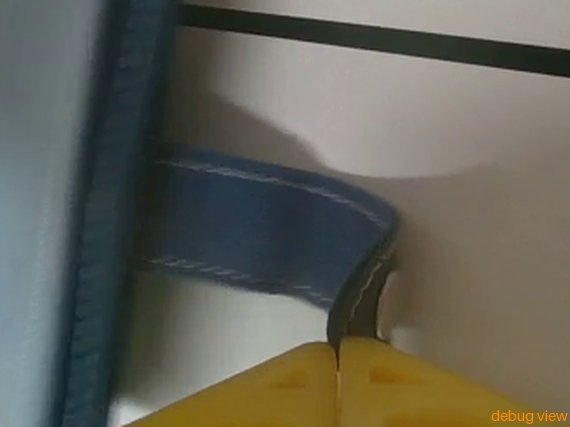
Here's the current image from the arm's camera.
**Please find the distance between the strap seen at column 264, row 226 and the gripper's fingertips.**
3.0 cm

